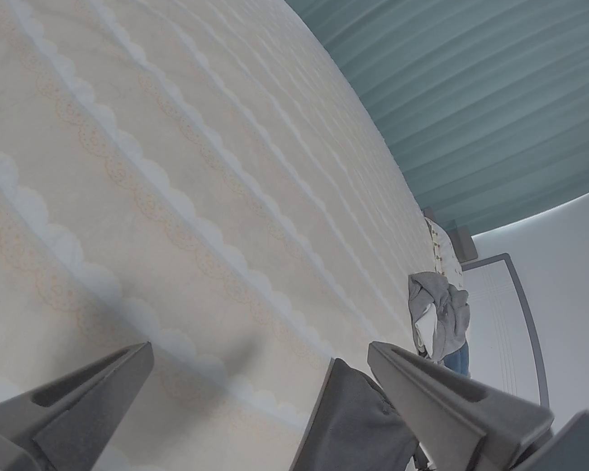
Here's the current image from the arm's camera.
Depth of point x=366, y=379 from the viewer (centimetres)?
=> approximately 26.2 centimeters
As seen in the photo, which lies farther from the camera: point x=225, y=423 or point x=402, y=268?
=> point x=402, y=268
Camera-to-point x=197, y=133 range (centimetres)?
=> approximately 18.5 centimeters
